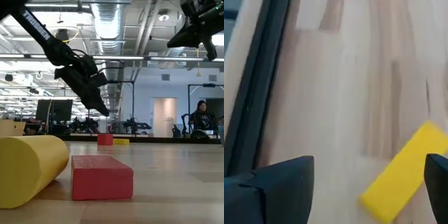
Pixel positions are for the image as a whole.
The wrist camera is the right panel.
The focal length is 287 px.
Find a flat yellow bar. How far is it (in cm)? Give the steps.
Pixel: (406, 173)
Opposite edges: (371, 214), (443, 131)
Apparent span = sqrt((443 - 371)^2 + (214 - 131)^2) = 110 px
True span ≈ 7.6 cm
Depth = focal length * true span / apparent span = 287 * 7.6 / 110 = 19.8 cm
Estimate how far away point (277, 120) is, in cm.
21.6
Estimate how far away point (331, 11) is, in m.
0.271
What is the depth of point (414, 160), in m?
0.190
